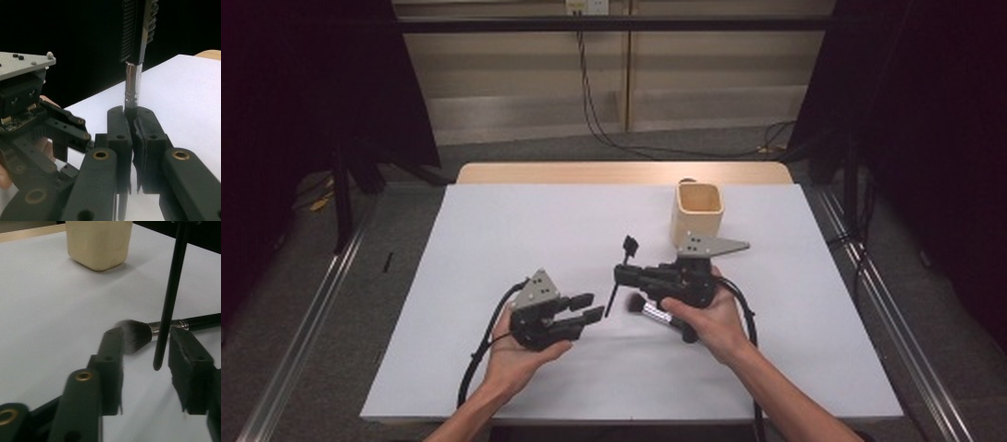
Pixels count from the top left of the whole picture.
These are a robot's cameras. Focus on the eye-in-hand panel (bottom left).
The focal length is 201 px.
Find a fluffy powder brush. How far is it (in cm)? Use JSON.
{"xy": [180, 322], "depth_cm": 22.5}
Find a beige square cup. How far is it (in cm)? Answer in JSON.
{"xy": [99, 242], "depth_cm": 28.2}
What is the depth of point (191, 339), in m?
0.095
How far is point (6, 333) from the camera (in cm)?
19.8
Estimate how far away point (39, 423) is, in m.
0.065
